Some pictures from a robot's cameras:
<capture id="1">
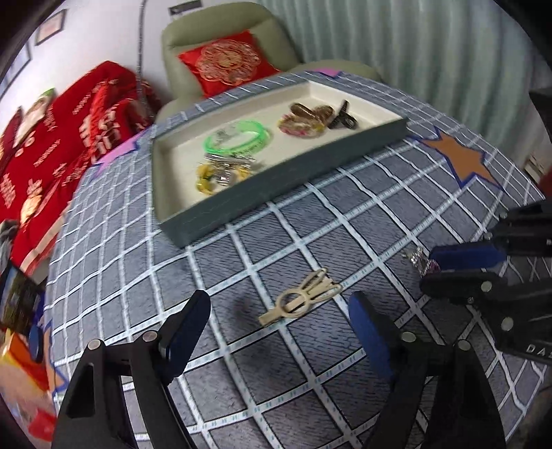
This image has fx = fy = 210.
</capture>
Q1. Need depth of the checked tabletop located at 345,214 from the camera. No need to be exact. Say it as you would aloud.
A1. One hundred sixty-four millimetres

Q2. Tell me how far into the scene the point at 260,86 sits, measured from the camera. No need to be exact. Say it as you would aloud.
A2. Four hundred twenty-one millimetres

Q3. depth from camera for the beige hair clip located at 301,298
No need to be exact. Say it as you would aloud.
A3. One hundred thirty millimetres

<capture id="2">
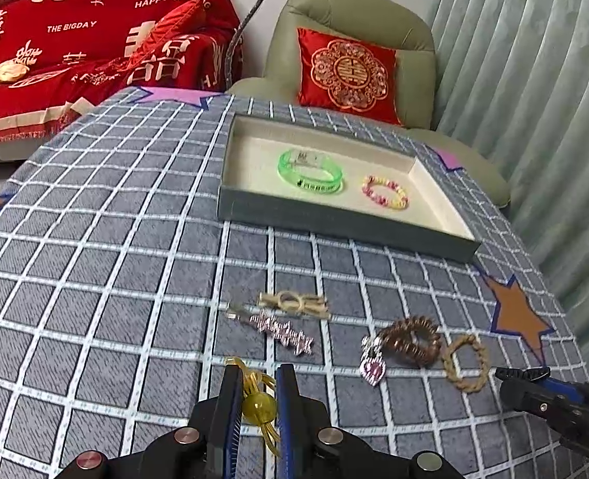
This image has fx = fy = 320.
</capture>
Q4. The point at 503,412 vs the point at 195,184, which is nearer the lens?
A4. The point at 503,412

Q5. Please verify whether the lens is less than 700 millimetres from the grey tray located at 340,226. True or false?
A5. True

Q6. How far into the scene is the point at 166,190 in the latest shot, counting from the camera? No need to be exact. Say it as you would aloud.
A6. Two hundred ninety-eight millimetres

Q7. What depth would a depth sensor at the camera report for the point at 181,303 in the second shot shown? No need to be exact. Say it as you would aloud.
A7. Two hundred four millimetres

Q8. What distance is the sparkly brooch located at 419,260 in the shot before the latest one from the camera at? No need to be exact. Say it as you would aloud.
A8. One hundred thirty millimetres

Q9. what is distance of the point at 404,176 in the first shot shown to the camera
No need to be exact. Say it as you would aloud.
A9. One hundred eighty-one millimetres

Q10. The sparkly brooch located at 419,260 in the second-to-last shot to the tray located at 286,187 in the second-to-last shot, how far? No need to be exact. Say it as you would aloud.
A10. One hundred twenty-four millimetres

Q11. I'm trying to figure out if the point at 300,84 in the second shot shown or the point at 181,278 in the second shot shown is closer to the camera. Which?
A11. The point at 181,278 in the second shot shown

